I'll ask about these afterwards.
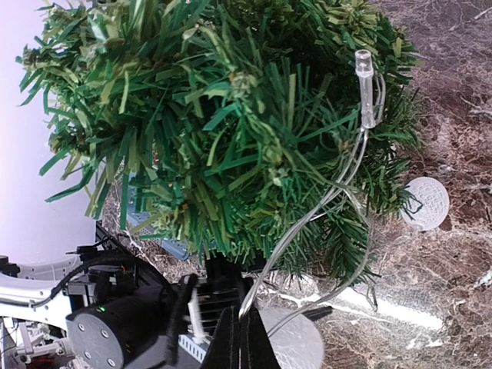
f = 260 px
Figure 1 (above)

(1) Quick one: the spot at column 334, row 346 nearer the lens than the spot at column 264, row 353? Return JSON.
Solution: {"answer": false}
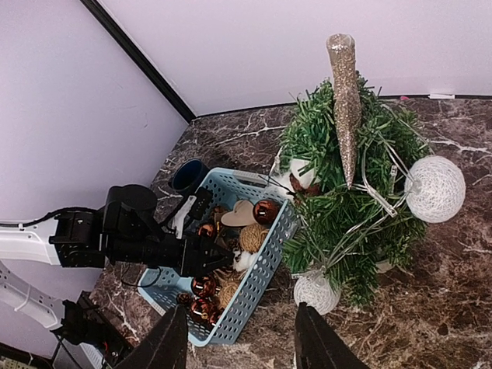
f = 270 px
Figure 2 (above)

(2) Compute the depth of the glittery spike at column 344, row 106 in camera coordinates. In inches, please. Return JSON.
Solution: {"answer_in": 6.0}
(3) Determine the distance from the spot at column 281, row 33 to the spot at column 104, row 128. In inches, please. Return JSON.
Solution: {"answer_in": 22.7}
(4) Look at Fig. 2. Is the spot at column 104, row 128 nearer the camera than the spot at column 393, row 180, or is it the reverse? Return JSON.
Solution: {"answer": "spot at column 393, row 180"}
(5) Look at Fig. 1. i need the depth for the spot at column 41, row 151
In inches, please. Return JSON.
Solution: {"answer_in": 23.9}
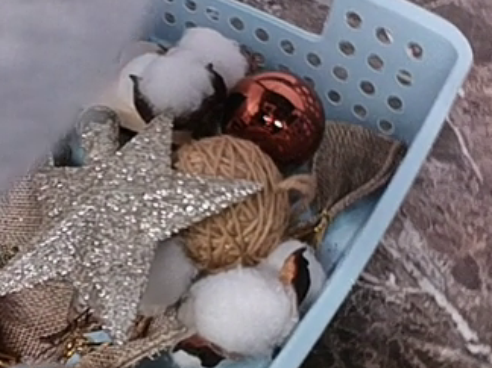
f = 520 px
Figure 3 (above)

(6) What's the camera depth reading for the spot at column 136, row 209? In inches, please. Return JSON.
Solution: {"answer_in": 6.6}
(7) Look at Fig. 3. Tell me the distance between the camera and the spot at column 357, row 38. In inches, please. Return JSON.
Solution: {"answer_in": 8.6}
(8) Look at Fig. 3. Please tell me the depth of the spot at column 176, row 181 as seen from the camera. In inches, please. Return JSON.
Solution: {"answer_in": 6.8}
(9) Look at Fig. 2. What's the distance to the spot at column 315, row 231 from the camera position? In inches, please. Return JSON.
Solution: {"answer_in": 8.3}
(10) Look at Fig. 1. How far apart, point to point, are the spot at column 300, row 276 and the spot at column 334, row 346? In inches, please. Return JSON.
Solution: {"answer_in": 4.3}
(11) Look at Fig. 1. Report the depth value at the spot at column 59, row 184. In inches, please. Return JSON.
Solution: {"answer_in": 26.3}
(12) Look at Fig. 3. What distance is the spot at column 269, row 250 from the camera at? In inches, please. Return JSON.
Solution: {"answer_in": 7.6}
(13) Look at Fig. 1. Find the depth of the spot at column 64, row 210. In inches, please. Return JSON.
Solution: {"answer_in": 27.2}
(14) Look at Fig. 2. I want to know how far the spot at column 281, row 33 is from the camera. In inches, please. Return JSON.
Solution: {"answer_in": 21.8}
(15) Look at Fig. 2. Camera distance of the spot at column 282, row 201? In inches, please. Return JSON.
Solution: {"answer_in": 19.2}
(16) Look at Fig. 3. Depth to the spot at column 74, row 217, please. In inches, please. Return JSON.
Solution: {"answer_in": 6.7}
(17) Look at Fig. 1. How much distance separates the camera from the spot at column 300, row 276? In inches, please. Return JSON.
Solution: {"answer_in": 11.4}
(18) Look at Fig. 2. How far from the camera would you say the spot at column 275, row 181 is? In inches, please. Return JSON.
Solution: {"answer_in": 10.4}
